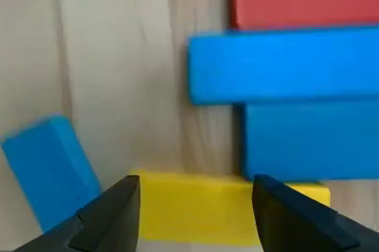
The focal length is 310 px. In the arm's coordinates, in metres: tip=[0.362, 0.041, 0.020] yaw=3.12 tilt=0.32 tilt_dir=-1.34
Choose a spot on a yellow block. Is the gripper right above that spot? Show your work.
Yellow block: at (180, 197)
Spot straight below the gripper: (196, 184)
Error right in the image ≈ -0.006 m
Error up in the image ≈ -0.005 m
Image right, in the arm's axes = (cos(yaw), sin(yaw)) = (cos(3.12), sin(3.12)) = (-1.000, 0.022)
Image up, in the arm's axes = (-sin(yaw), cos(yaw)) = (-0.022, -1.000)
Move = error right × image right + error up × image up = -0.006 × (-1.000, 0.022) + (-0.005) × (-0.022, -1.000) = (0.006, 0.005) m
Goal = tip + move = (0.362, 0.041) + (0.006, 0.005) = (0.368, 0.046) m
Length of the move = √(0.006² + 0.005²) = 0.008 m
Lined up (within 0.02 m)? 0.008 < 0.02, so yes
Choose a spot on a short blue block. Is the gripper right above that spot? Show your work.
Short blue block: at (50, 167)
Spot straight below the gripper: (196, 184)
Error right in the image ≈ -0.057 m
Error up in the image ≈ 0.006 m
Image right, in the arm's axes = (cos(yaw), sin(yaw)) = (cos(3.12), sin(3.12)) = (-1.000, 0.022)
Image up, in the arm's axes = (-sin(yaw), cos(yaw)) = (-0.022, -1.000)
Move = error right × image right + error up × image up = -0.057 × (-1.000, 0.022) + 0.006 × (-0.022, -1.000) = (0.057, -0.007) m
Goal = tip + move = (0.362, 0.041) + (0.057, -0.007) = (0.419, 0.034) m
Length of the move = √(0.057² + (-0.007)²) = 0.057 m
Lined up (within 0.02 m)? 0.057 ≥ 0.02, so no
